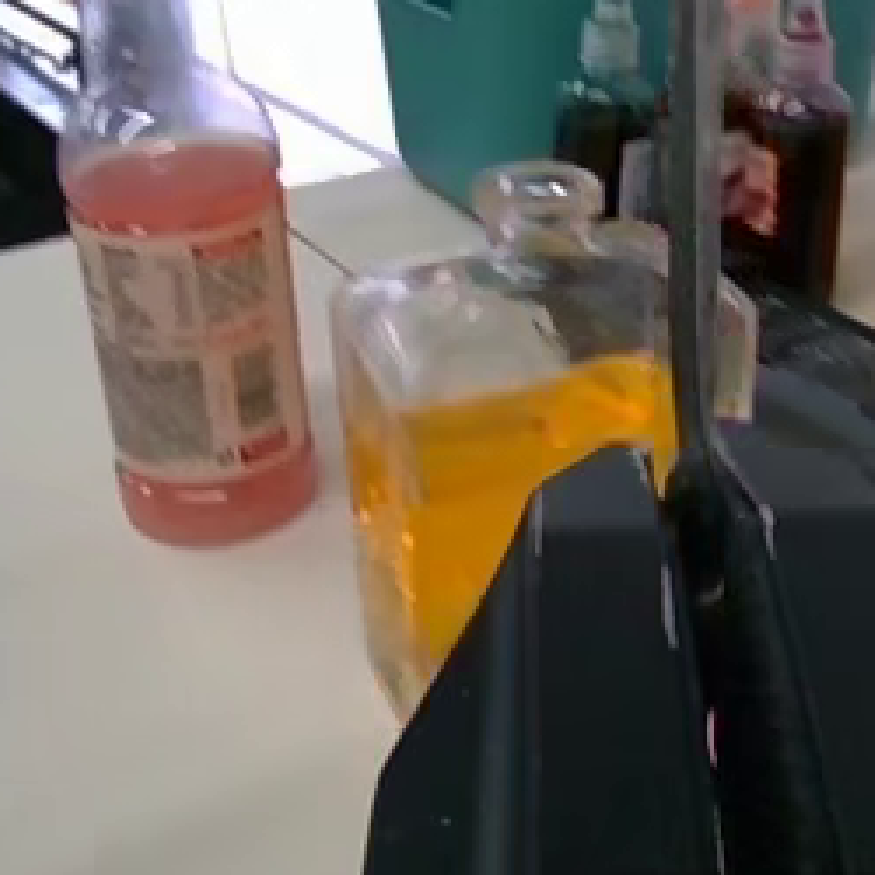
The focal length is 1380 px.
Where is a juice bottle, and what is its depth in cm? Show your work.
Location: (173, 190)
Edge pixels: (72, 222), (280, 192)
Apparent size = sqrt((280 - 72)**2 + (222 - 192)**2) = 210 px
Actual size ~ 5.8 cm
Distance = focal length * actual size / apparent size = 1380 * 5.8 / 210 = 38.1 cm
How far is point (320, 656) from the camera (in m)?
0.378
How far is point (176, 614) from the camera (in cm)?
39.4
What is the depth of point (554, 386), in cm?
31.4
